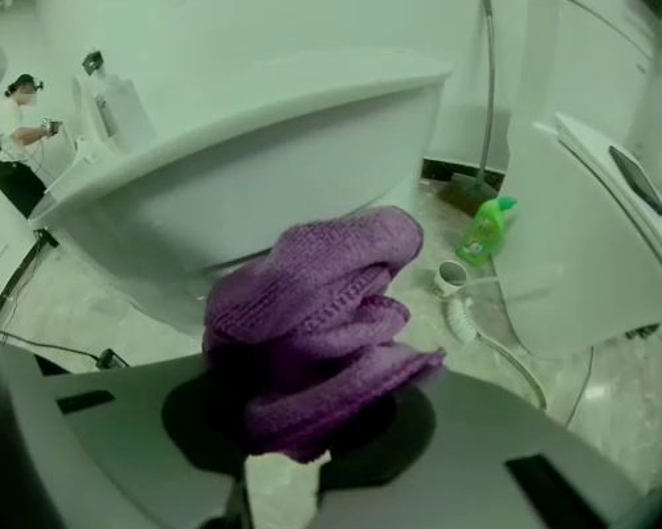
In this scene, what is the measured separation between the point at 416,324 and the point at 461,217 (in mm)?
489

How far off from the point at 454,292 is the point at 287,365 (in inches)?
23.19

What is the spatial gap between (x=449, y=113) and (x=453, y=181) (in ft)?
0.885

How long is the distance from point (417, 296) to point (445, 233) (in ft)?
0.933

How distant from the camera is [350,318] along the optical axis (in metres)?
0.087

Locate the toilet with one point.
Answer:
[270,179]

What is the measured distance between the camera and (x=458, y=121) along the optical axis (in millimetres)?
610

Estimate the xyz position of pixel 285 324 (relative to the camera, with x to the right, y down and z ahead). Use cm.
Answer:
(-1.8, 2.5, 7.9)

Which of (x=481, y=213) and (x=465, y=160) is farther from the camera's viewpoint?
(x=465, y=160)

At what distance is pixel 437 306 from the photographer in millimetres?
549

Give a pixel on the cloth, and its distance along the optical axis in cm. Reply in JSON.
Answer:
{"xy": [318, 300], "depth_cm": 8.2}

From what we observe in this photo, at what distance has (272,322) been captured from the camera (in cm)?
7.8

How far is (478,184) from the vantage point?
25.76 inches

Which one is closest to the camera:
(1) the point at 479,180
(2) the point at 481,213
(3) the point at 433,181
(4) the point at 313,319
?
(4) the point at 313,319

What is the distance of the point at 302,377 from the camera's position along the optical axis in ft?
0.255

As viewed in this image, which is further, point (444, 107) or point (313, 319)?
point (444, 107)

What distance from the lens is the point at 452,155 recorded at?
0.721 metres

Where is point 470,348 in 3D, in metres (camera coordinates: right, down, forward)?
(0.383, 0.232, 0.487)

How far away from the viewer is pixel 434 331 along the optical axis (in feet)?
1.681
